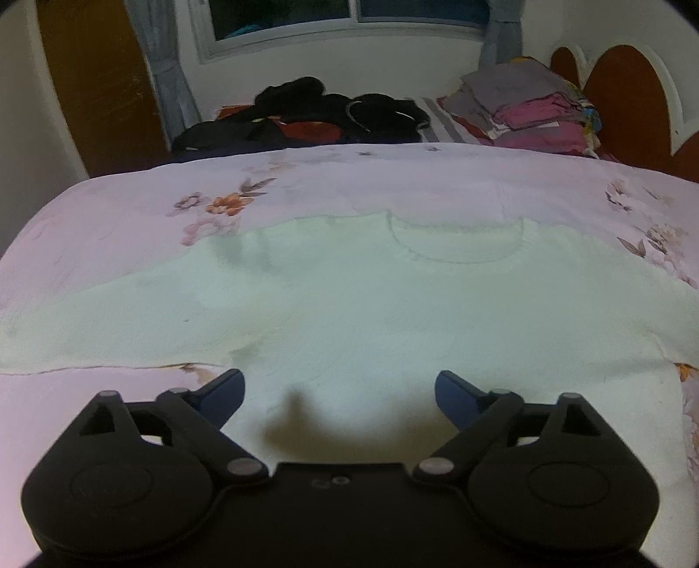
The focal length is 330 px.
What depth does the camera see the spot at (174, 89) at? 4.6 feet.
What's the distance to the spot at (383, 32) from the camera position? 4.4 feet.
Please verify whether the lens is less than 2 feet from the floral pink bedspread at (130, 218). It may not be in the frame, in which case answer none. Yes.
